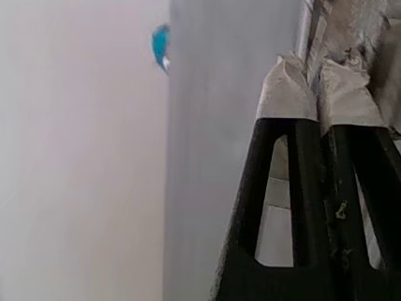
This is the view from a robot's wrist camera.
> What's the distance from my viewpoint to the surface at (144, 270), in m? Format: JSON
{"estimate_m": 0.752}
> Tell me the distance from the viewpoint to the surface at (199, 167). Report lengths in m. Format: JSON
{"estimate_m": 0.211}
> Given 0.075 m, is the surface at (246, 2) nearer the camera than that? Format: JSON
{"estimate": false}
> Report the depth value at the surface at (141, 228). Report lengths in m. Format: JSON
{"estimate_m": 0.702}
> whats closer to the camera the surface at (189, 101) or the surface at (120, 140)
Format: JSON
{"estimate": "surface at (189, 101)"}
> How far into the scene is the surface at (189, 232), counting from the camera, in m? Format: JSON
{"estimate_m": 0.239}
